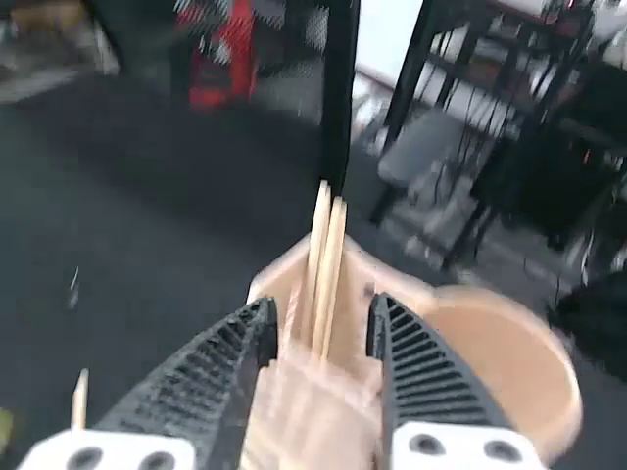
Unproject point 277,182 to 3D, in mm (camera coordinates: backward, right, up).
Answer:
(-515, -35, 54)

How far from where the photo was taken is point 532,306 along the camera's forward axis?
1381 mm

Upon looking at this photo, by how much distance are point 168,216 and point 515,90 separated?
96.7cm

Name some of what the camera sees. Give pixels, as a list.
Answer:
- basket (293,285)
- chopsticks (329,247)
- paper cup (500,372)

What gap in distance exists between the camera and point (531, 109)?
42.47 inches

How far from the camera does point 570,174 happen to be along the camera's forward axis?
1.40 metres

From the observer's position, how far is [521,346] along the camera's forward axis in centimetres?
20.7

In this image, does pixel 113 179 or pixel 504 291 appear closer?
pixel 113 179

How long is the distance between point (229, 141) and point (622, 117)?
47.09 inches

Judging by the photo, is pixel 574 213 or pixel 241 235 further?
pixel 574 213

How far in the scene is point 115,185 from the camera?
0.47 meters

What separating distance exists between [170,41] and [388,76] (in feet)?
5.97

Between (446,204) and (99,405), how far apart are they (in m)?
1.52

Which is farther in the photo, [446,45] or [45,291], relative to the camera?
[446,45]

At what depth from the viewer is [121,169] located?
49.2 cm

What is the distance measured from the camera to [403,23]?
200.5cm

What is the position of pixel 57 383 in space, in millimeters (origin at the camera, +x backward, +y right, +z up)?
(-327, -184, -113)

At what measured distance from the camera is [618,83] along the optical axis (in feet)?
3.92
